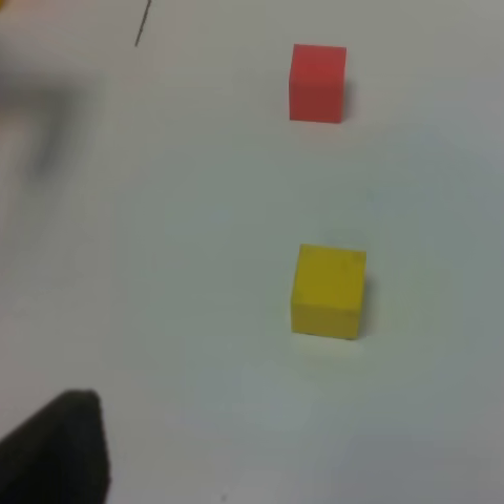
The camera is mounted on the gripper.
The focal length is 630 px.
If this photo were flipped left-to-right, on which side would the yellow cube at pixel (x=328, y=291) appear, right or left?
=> Left.
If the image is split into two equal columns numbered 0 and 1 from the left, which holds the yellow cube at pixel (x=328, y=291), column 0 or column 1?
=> Column 1.
